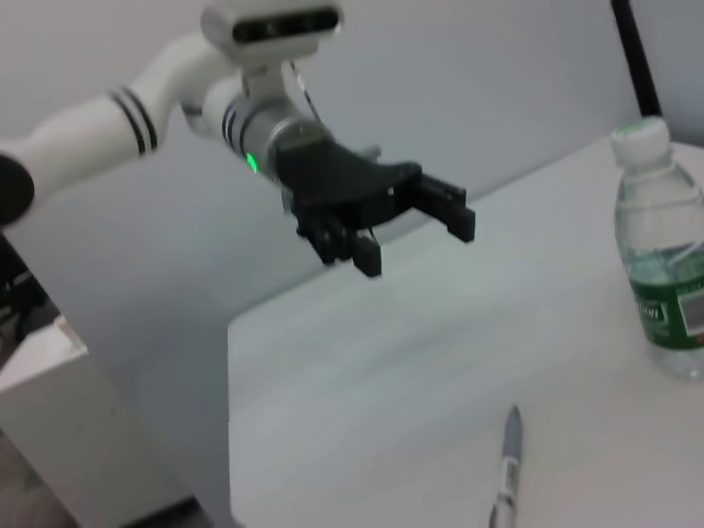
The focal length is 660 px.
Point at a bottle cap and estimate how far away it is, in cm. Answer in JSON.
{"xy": [641, 142], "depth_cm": 39.1}
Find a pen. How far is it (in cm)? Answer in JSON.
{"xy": [504, 506], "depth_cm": 40.5}
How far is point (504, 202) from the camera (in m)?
0.853
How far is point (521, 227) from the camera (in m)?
0.768
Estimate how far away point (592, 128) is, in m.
0.905
